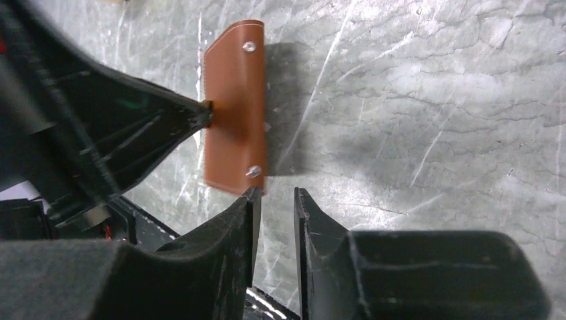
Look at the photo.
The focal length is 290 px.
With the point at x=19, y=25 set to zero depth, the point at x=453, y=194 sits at four centimetres.
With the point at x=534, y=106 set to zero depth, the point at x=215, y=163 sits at nine centimetres.
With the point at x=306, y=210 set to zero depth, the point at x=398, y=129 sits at four centimetres.
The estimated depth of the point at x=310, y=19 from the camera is eighteen centimetres.
